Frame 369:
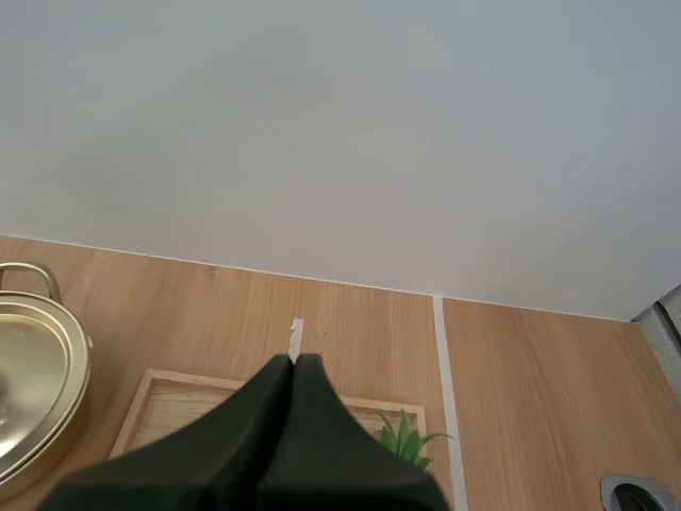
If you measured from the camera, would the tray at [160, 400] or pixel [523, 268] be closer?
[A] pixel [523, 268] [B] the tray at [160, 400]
B
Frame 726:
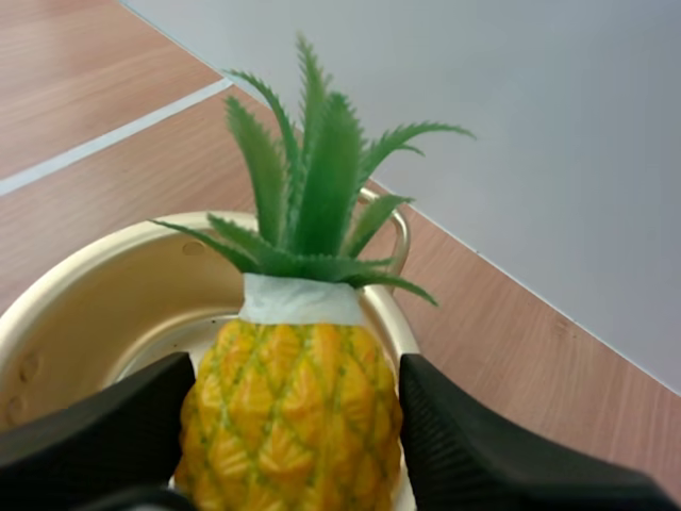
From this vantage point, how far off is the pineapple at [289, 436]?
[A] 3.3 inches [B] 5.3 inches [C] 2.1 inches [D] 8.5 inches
A
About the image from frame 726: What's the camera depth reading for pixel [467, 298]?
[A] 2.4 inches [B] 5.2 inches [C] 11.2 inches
C
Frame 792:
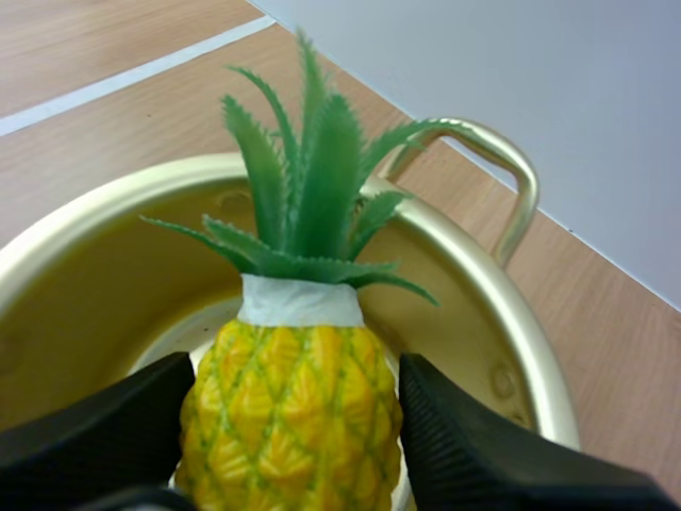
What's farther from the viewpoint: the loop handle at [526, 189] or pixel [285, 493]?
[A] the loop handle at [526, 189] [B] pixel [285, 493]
A
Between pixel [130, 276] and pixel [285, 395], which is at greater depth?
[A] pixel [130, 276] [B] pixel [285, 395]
A
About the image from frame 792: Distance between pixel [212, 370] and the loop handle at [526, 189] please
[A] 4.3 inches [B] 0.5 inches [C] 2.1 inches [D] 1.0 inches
A
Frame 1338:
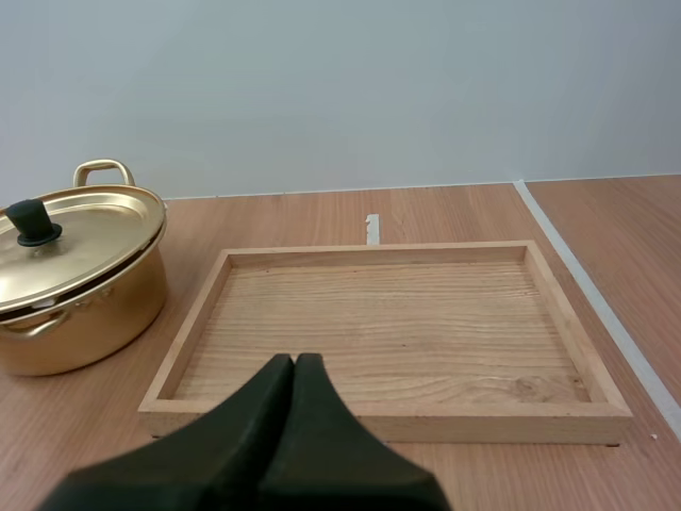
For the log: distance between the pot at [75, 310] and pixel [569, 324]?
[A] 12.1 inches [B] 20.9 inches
A
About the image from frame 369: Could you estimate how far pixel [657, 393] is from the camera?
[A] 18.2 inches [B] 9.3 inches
A
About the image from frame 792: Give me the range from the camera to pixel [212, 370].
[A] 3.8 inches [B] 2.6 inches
A
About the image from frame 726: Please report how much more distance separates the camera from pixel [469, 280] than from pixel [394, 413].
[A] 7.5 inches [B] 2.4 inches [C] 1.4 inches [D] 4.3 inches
A
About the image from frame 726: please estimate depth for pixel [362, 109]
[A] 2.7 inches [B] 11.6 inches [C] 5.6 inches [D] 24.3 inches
B
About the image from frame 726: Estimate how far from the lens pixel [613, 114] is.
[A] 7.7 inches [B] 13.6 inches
A
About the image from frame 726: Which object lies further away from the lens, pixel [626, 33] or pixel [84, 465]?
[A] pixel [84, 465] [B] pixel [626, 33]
B
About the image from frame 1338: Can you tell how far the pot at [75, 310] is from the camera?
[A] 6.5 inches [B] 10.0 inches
B
